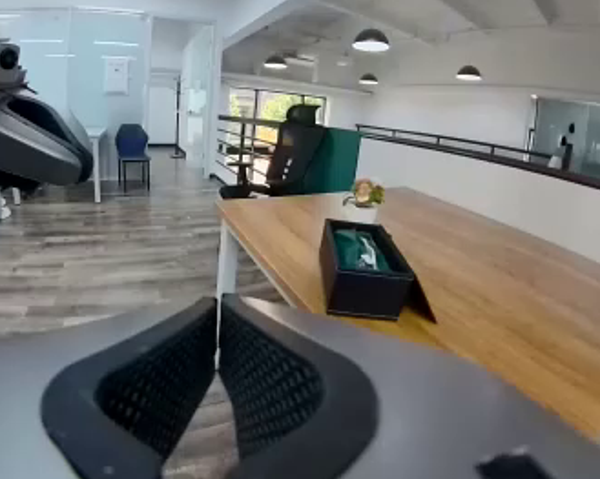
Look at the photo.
range to the box ... 1.5 feet
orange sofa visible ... 0
